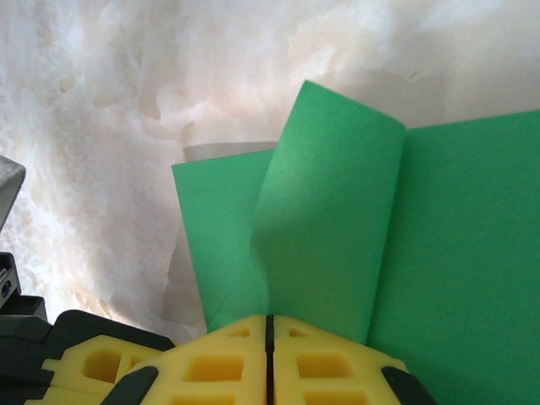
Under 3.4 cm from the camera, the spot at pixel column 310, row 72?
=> No
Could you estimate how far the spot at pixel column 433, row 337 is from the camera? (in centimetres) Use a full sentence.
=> The z-distance from the camera to the spot at pixel column 433, row 337 is 6.6 cm.
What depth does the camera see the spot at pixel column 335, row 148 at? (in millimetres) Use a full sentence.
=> From where the picture was taken, the spot at pixel column 335, row 148 is about 69 mm away.
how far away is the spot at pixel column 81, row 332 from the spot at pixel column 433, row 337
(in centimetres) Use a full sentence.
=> Measured in 3D, the distance from the spot at pixel column 433, row 337 to the spot at pixel column 81, row 332 is 10.1 cm.
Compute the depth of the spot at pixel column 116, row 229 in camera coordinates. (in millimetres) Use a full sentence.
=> The camera sees the spot at pixel column 116, row 229 at a depth of 151 mm.
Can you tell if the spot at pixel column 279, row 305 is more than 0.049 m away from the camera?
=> Yes
